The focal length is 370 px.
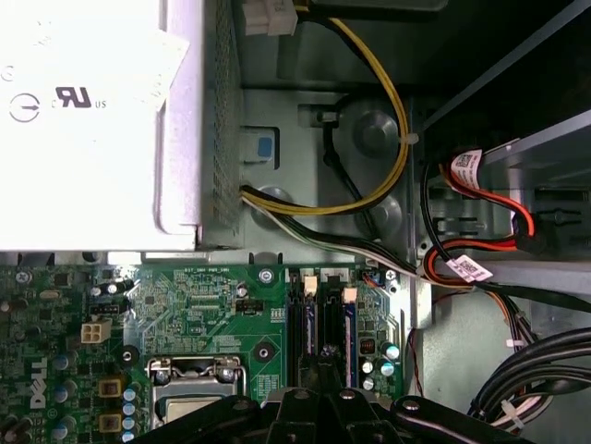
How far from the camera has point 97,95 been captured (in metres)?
0.069

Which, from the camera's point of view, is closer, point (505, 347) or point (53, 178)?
point (53, 178)

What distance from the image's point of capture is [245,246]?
220 millimetres

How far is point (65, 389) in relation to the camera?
195 millimetres

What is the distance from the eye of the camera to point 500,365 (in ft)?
0.573

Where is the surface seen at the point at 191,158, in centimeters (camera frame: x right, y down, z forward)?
(-2.0, -1.3, 7.0)

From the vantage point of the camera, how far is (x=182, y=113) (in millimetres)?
71

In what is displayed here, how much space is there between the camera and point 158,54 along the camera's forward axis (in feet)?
0.231

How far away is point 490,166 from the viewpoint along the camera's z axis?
166mm

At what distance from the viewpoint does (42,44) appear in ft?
0.225

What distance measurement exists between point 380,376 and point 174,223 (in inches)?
6.94

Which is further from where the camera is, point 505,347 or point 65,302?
point 505,347

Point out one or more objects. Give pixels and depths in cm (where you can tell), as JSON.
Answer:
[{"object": "yellow cable", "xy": [401, 119]}, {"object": "pale power supply box", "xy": [83, 120], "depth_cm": 6.9}]

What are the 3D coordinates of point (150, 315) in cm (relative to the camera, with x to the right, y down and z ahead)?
(-8.1, 5.0, 20.4)

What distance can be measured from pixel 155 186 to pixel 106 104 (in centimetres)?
1.8

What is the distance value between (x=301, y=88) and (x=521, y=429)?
21.1 centimetres

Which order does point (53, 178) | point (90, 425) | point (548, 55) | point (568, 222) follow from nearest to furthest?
point (53, 178) → point (548, 55) → point (90, 425) → point (568, 222)

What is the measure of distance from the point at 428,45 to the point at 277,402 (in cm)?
16.3
